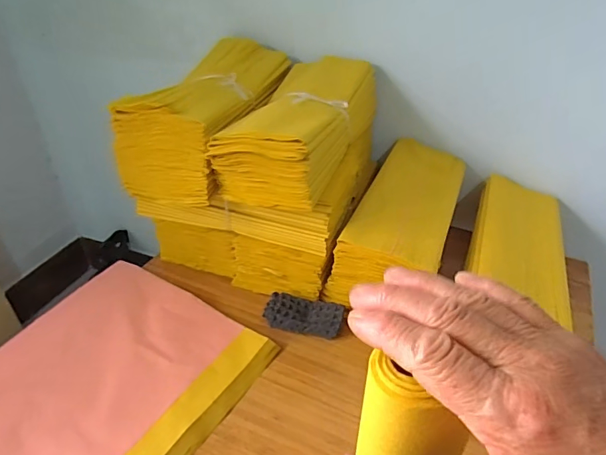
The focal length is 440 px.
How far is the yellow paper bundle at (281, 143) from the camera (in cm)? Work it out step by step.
Edge pixels: (223, 197), (373, 67)
Real size ≈ 30.2 cm
Size in pixels = sqrt((373 - 223)^2 + (197 - 67)^2) = 198 px
Distance from the camera = focal length * real size / size in pixels = 440 * 30.2 / 198 = 67.1 cm
